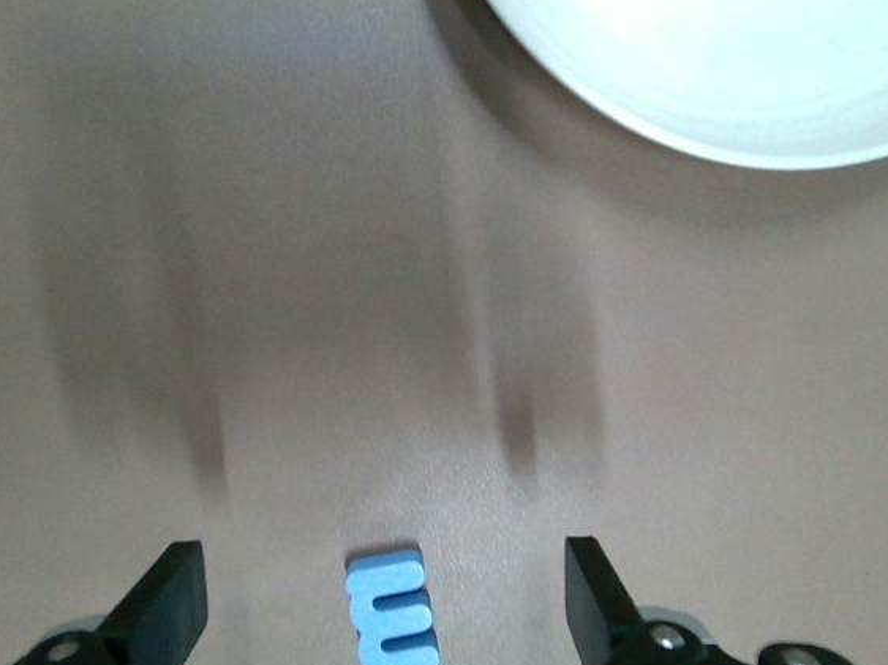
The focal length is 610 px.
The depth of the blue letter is 7in.
